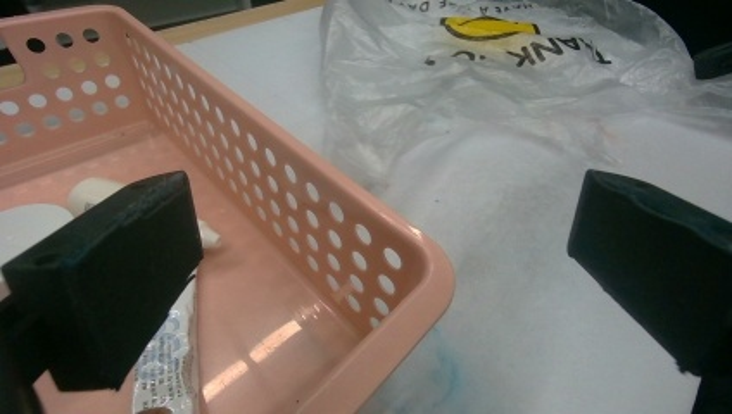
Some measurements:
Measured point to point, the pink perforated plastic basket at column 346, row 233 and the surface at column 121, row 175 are 19.0 centimeters apart.
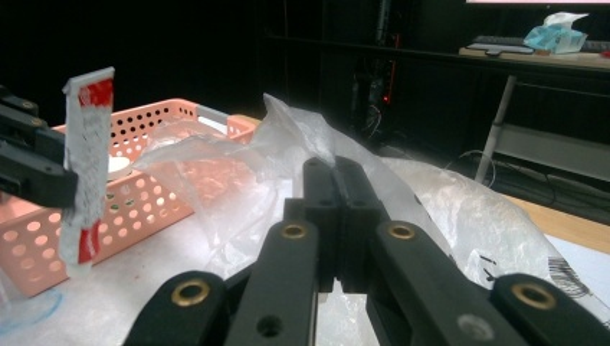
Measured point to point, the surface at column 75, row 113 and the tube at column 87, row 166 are 3.1 centimeters apart.
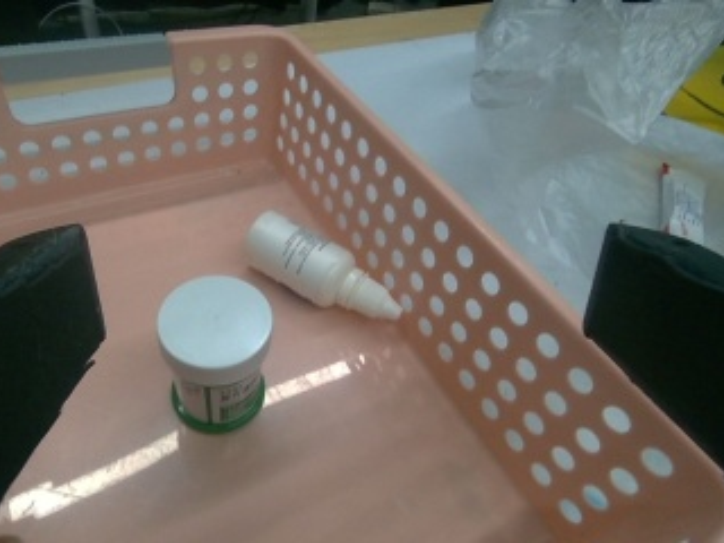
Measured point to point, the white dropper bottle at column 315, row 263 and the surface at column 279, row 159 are 10.3 centimeters apart.
